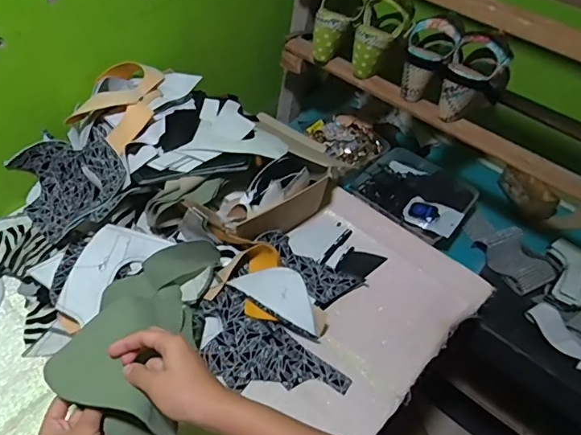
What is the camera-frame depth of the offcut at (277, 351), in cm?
62.5
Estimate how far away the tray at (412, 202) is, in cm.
96.1
